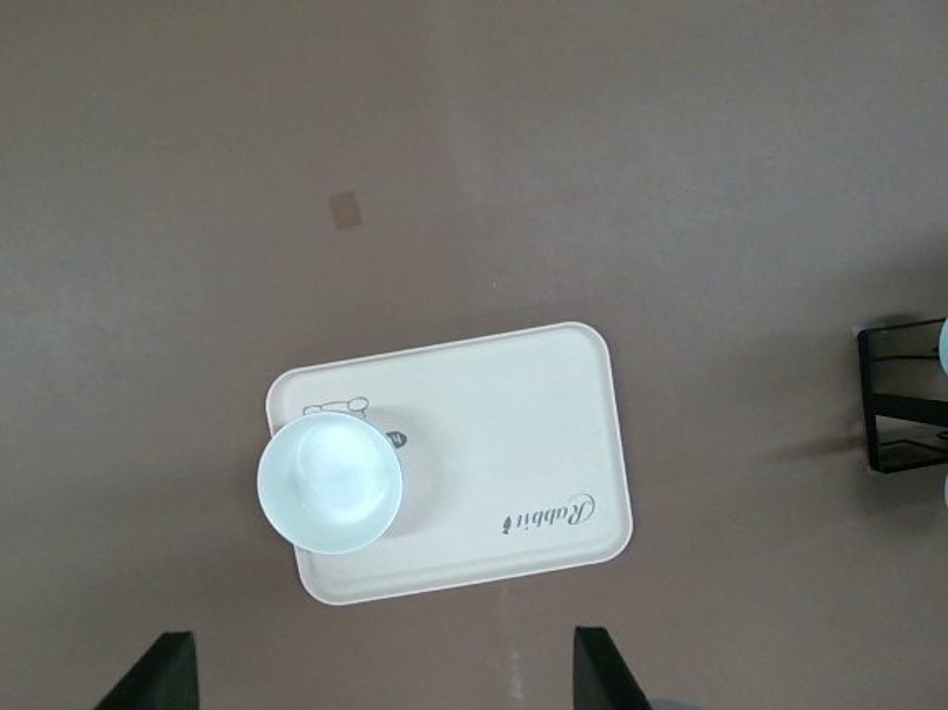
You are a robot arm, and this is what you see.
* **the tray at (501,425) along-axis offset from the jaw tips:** 0.41 metres
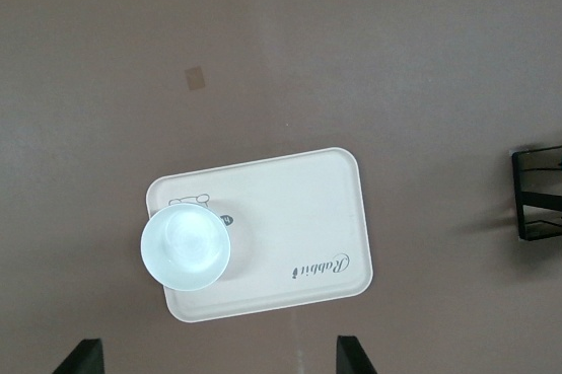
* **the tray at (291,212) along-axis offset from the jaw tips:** 0.41 metres
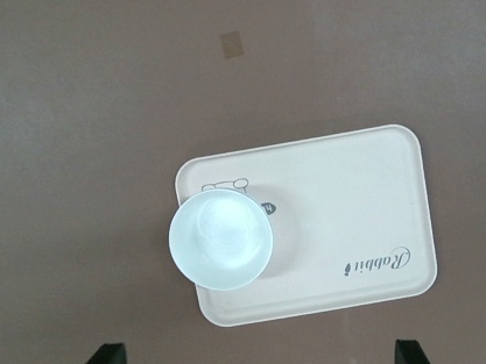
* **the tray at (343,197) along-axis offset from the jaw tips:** 0.41 metres
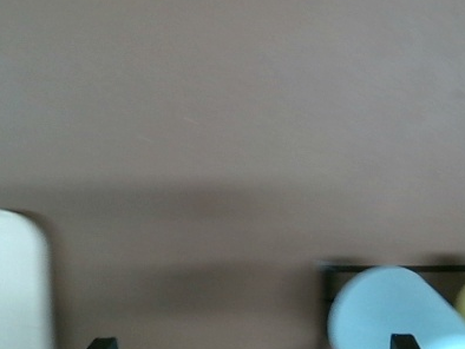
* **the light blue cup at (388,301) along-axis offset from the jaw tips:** 0.11 metres
